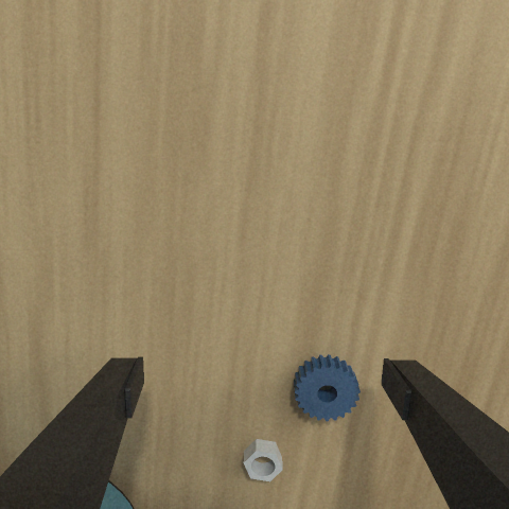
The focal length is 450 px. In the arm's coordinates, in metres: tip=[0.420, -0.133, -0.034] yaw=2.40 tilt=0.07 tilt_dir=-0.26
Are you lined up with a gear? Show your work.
Gear: at (328, 398)
Spot straight below the gripper: (262, 328)
Error right in the picture ≈ 0.024 m
Error up in the picture ≈ -0.024 m
Picture right, in the arm's axes = (cos(yaw), sin(yaw)) = (cos(2.40), sin(2.40)) = (-0.737, 0.675)
Picture up, in the arm's axes = (-sin(yaw), cos(yaw)) = (-0.675, -0.737)
Move = error right * picture right + error up * picture up = 0.024 * (-0.737, 0.675) + (-0.024) * (-0.675, -0.737) = (-0.001, 0.034) m
Goal = tip + move = (0.420, -0.133) + (-0.001, 0.034) = (0.419, -0.099) m
Length of the move = sqrt((-0.001)^2 + 0.034^2) = 0.034 m
Lined up (within 0.02 m)? 0.034 >= 0.02, so no
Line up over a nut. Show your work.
Nut: at (263, 468)
Spot straight below the gripper: (262, 328)
Error right in the picture ≈ 0.002 m
Error up in the picture ≈ -0.057 m
Picture right, in the arm's axes = (cos(yaw), sin(yaw)) = (cos(2.40), sin(2.40)) = (-0.737, 0.675)
Picture up, in the arm's axes = (-sin(yaw), cos(yaw)) = (-0.675, -0.737)
Move = error right * picture right + error up * picture up = 0.002 * (-0.737, 0.675) + (-0.057) * (-0.675, -0.737) = (0.037, 0.043) m
Goal = tip + move = (0.420, -0.133) + (0.037, 0.043) = (0.457, -0.090) m
Length of the move = sqrt(0.037^2 + 0.043^2) = 0.057 m
Lined up before moving (within 0.02 m)? 0.057 >= 0.02, so no
